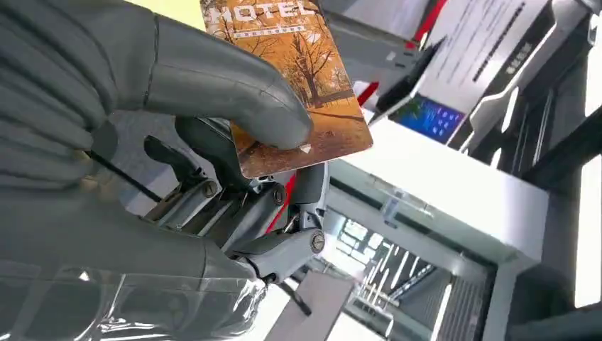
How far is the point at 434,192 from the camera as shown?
128.31 inches

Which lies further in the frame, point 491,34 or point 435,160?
point 491,34

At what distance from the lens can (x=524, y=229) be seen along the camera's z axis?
309.6 cm

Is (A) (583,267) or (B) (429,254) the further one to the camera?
(B) (429,254)

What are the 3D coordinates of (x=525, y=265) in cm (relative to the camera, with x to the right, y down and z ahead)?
(223.6, 92.2, 303.0)

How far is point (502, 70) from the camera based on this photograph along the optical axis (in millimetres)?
6695

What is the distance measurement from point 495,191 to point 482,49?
474.0 cm

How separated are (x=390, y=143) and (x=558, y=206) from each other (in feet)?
6.124

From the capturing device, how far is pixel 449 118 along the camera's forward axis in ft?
26.426

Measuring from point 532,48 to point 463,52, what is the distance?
1304mm

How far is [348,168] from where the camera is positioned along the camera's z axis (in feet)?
11.652

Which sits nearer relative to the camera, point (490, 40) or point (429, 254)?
point (429, 254)

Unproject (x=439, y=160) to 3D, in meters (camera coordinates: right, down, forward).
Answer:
(1.596, -0.149, 3.553)

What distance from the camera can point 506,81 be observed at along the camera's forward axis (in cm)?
682.1

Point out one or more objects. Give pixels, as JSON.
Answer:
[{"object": "card", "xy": [313, 79]}]

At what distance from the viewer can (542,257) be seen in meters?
2.962

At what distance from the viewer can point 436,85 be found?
7.882 meters

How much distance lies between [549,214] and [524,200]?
0.286m
